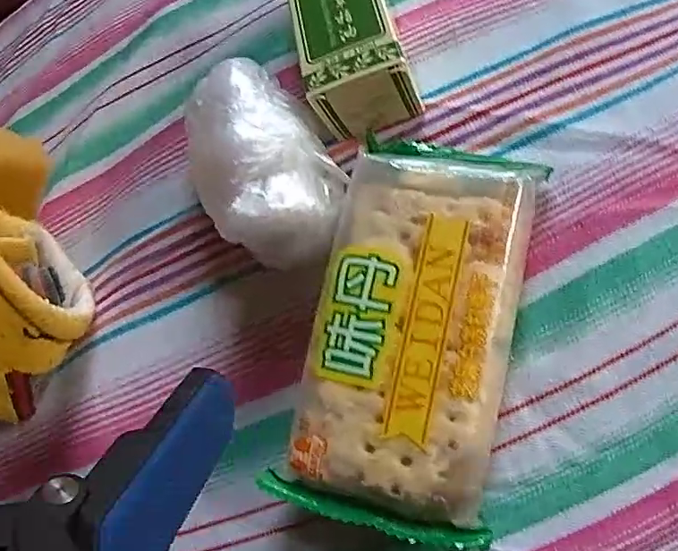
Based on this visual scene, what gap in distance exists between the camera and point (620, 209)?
0.144 metres

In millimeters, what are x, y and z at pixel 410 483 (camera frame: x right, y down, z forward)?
(16, 52, 130)

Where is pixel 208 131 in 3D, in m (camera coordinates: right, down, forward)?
(-0.041, -0.043, 0.163)

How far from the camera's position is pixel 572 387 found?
0.138 m

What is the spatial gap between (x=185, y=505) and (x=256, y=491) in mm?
67

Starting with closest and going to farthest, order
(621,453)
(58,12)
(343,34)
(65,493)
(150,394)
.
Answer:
1. (65,493)
2. (621,453)
3. (343,34)
4. (150,394)
5. (58,12)

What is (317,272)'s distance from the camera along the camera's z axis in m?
0.172

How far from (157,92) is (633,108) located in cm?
18.6

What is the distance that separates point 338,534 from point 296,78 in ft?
0.508

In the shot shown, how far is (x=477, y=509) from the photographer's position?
131 mm

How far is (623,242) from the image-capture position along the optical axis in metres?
0.142

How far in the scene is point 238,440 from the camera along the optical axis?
0.167 metres

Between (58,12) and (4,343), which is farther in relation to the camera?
(58,12)

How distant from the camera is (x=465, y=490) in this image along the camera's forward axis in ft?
0.422

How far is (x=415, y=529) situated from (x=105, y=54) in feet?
0.797

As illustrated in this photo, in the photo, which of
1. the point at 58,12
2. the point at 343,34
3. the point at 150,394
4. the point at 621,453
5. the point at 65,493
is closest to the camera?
the point at 65,493

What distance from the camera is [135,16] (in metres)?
0.240

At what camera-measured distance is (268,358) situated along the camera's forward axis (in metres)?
0.171

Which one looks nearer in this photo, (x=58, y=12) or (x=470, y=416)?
(x=470, y=416)

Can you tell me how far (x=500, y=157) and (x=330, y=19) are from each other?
0.228 ft

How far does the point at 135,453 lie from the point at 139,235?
0.413 feet

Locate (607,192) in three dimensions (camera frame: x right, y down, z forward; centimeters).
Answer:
(7.9, -2.4, 14.7)

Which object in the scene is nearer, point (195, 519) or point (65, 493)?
point (65, 493)
